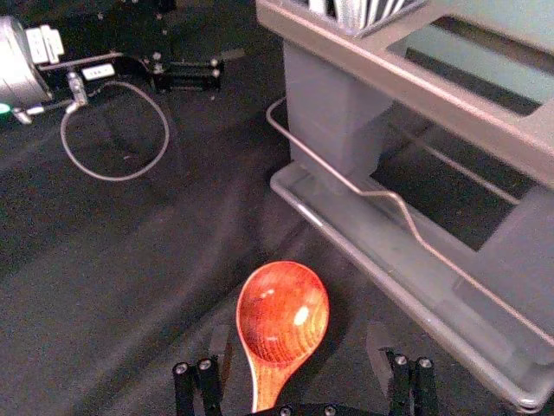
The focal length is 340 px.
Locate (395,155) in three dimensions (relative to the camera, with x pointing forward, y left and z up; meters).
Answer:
(0.326, -0.114, 0.051)

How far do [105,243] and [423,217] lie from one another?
0.876 ft

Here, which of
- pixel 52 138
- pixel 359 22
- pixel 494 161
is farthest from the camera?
pixel 52 138

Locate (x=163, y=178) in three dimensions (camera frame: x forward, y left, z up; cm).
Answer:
(32.8, 10.9, 3.0)

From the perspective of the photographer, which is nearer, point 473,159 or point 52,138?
point 473,159

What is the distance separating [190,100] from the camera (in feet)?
1.287

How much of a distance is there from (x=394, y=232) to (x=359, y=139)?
9.2 cm

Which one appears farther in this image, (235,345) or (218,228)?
(218,228)

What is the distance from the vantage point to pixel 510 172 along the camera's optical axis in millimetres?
307

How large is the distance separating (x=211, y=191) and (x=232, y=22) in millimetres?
308

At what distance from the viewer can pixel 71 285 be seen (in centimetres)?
27.3

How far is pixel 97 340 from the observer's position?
0.248 metres

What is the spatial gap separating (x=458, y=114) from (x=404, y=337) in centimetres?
16.6

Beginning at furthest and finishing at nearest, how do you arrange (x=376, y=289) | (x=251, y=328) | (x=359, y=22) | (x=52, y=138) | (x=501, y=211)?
1. (x=52, y=138)
2. (x=501, y=211)
3. (x=376, y=289)
4. (x=251, y=328)
5. (x=359, y=22)

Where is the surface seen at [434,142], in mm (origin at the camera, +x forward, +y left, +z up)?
(332, -154, 65)

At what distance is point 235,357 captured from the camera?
0.236 meters

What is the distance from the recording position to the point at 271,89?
1.293 ft

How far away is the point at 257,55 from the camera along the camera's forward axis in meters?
0.434

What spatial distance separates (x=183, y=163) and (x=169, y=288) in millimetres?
128

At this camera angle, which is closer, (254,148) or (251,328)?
(251,328)

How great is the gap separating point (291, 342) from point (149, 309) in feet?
0.375

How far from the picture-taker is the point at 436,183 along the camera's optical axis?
0.992 ft

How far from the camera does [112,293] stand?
268mm
